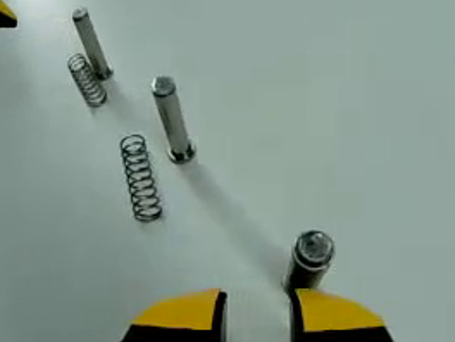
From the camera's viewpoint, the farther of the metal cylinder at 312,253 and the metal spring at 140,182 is the metal spring.
